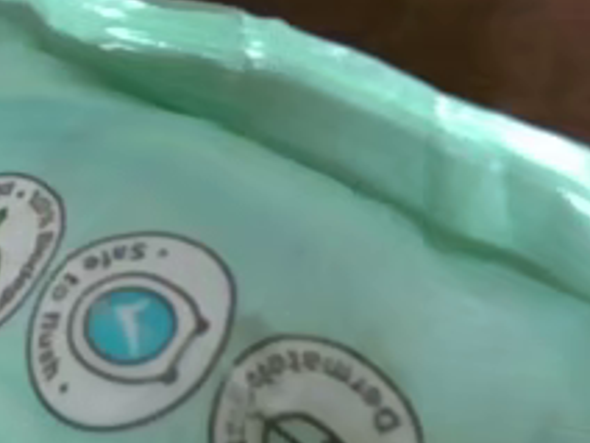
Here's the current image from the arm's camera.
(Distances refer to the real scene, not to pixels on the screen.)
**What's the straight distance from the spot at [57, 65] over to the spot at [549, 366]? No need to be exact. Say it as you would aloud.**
Five centimetres.

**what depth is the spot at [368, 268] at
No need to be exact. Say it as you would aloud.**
Eight centimetres.

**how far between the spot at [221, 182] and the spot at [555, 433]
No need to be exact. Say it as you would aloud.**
Three centimetres.

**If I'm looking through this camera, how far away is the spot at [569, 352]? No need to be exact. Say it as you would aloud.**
Eight centimetres.

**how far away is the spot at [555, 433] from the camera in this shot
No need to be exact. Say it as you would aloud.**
Eight centimetres.

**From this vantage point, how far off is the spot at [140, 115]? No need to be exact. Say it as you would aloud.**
Eight centimetres.

